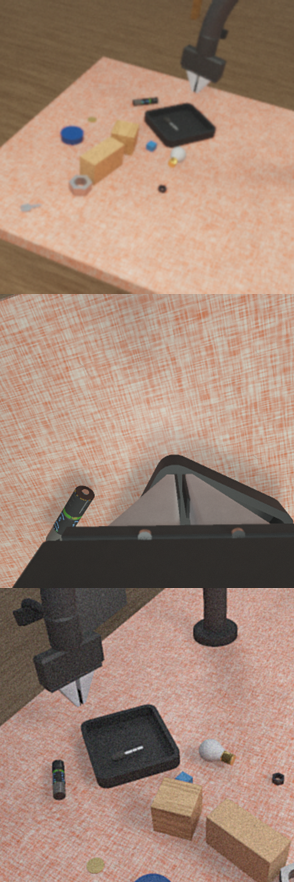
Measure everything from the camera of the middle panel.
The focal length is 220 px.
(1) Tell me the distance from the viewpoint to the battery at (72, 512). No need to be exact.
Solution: Approx. 19 centimeters
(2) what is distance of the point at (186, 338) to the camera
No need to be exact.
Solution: Approx. 15 centimeters
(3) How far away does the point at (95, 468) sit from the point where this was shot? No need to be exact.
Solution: Approx. 20 centimeters
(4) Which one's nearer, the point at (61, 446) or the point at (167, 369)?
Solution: The point at (167, 369)
